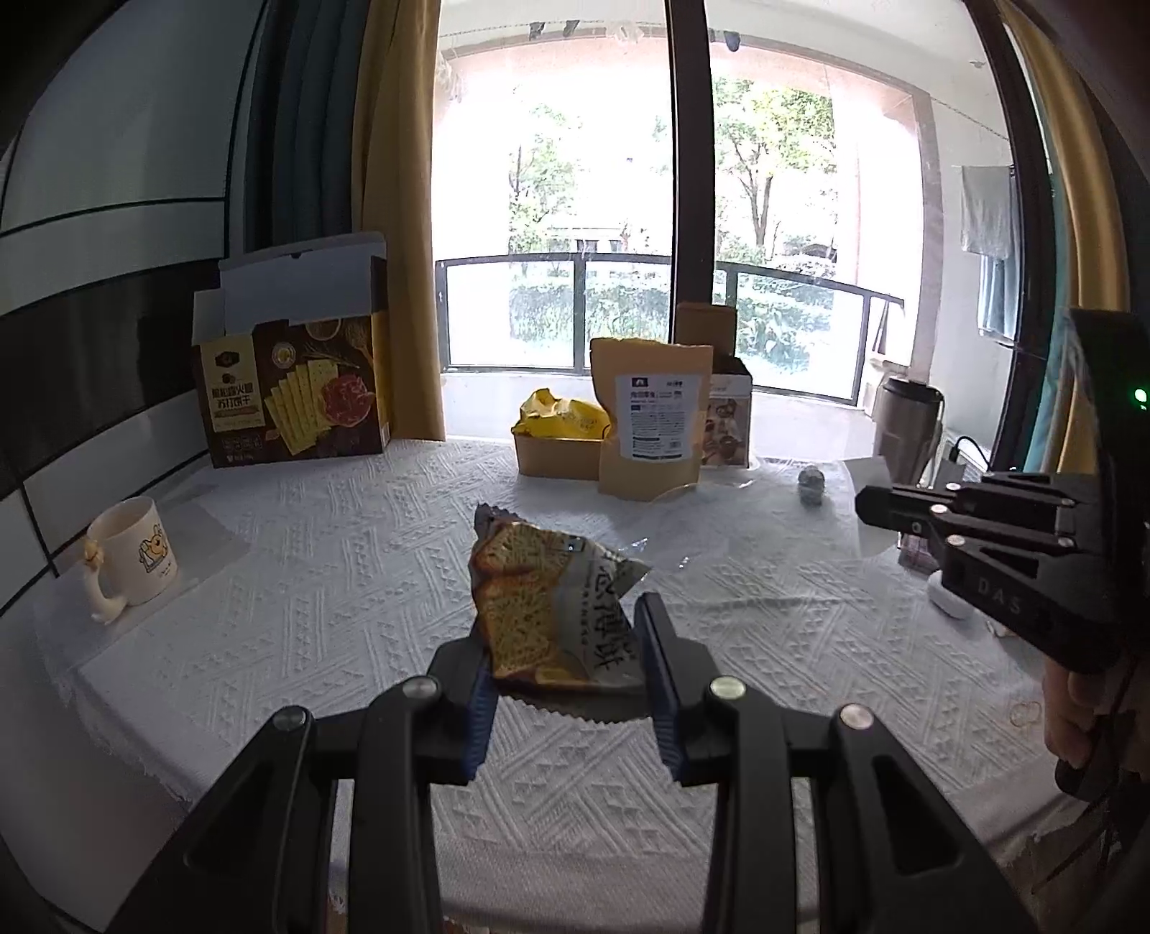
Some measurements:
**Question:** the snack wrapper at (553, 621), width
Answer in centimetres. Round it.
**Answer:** About 4 cm.

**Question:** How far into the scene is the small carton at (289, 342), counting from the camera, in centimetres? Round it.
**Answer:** Roughly 52 cm from the viewpoint.

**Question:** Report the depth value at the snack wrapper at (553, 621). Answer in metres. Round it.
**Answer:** The camera is 0.10 m from the snack wrapper at (553, 621).

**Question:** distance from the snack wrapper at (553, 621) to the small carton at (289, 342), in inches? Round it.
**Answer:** About 25 in apart.

